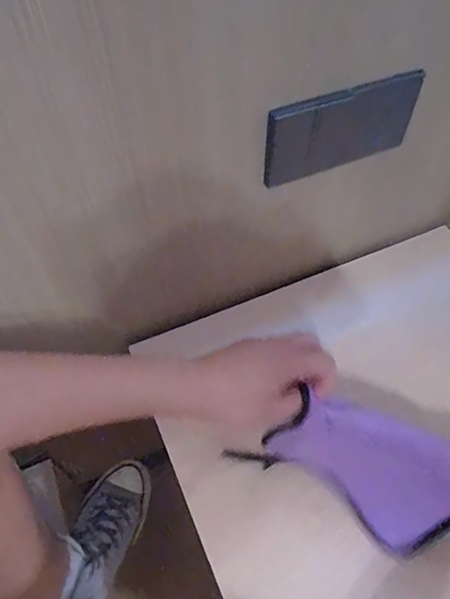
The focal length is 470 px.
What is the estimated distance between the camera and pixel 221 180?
47.5 centimetres

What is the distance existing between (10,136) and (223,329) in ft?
1.104

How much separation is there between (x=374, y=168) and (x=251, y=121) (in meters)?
0.179

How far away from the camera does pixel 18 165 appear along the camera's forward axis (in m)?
0.373

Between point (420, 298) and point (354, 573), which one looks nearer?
point (354, 573)

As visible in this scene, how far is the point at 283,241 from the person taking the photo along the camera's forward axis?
1.892 ft

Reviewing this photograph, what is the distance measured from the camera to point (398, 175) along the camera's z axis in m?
0.553

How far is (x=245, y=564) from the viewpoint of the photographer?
46.5 cm

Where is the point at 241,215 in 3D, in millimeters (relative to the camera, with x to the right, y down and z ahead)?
(19, -93, 520)

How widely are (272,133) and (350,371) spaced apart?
304 mm

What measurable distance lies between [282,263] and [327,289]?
70 mm

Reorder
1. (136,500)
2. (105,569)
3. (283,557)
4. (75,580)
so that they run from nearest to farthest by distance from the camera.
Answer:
(283,557) → (75,580) → (105,569) → (136,500)

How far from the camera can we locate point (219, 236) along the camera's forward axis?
52.9 cm

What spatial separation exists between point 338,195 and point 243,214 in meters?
0.120

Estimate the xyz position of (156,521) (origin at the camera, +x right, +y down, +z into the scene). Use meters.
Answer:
(-0.133, 0.433, 0.913)

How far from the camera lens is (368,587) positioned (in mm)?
441

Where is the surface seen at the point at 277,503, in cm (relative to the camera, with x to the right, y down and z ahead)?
(5.5, 21.3, 48.7)

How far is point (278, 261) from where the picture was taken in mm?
600

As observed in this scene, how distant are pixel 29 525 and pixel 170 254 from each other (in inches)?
11.58

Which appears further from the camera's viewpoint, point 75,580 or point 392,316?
point 392,316

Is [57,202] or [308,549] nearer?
[57,202]

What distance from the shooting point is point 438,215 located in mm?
629

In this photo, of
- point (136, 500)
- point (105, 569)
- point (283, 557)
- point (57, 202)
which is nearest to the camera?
point (57, 202)
